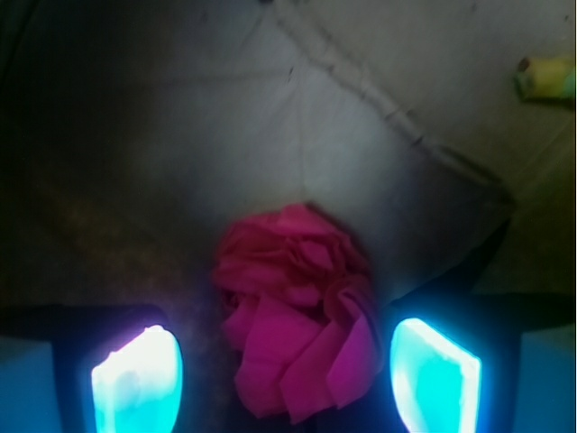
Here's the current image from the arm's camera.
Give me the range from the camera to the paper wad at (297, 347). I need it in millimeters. I'd estimate 72 millimeters.
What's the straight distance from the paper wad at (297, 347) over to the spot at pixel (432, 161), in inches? They're about 2.8 inches apart.
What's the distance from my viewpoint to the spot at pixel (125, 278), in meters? Looks like 0.109 meters.
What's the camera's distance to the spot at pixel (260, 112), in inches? I'd say 3.8 inches.
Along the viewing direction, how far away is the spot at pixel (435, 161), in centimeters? 9.5 centimeters or so.
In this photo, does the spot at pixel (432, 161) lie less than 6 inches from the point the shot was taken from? Yep.
